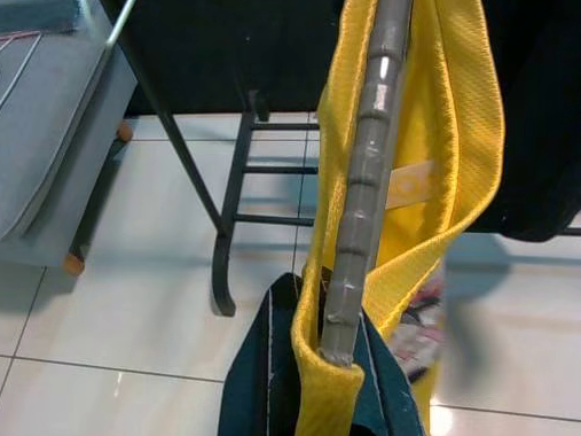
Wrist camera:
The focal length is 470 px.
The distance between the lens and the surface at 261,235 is 100 centimetres.
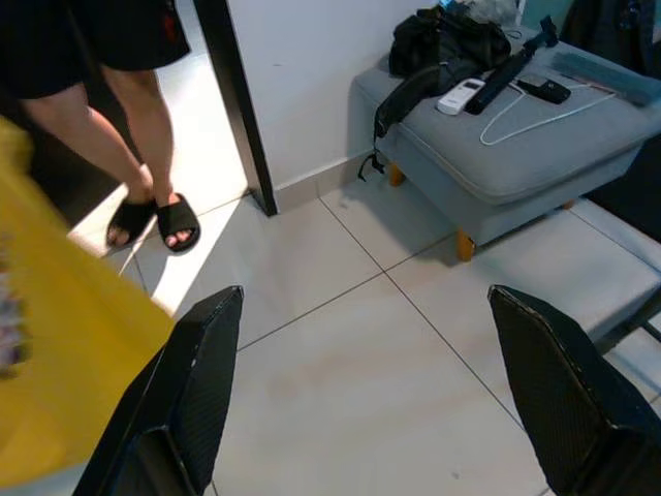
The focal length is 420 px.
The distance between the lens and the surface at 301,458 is 81 centimetres.
